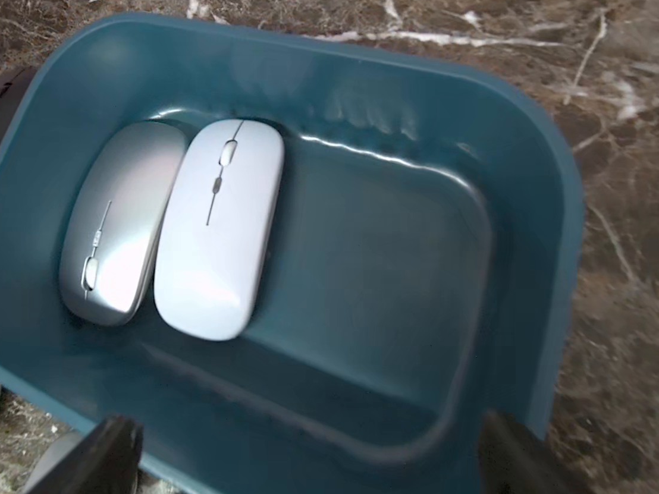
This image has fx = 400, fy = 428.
Prompt: how far from the silver mouse at x=120, y=221 are the gripper tips right now
Response: 16.2 cm

Prompt: Where's the white mouse at x=221, y=227 relative to the claw, left or right?
Response: Left

Prompt: remaining fingertip advance to the white mouse at x=221, y=227?
Response: 11.4 cm

